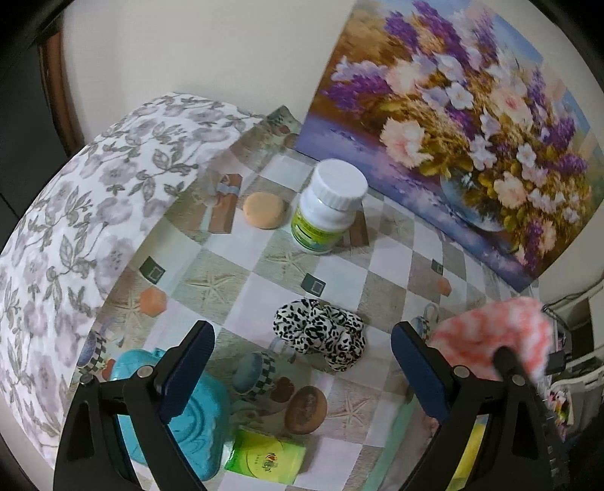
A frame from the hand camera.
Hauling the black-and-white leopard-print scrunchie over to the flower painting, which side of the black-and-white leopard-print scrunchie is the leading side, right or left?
Right
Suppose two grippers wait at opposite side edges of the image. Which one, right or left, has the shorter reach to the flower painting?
Right
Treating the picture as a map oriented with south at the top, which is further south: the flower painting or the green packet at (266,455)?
The flower painting
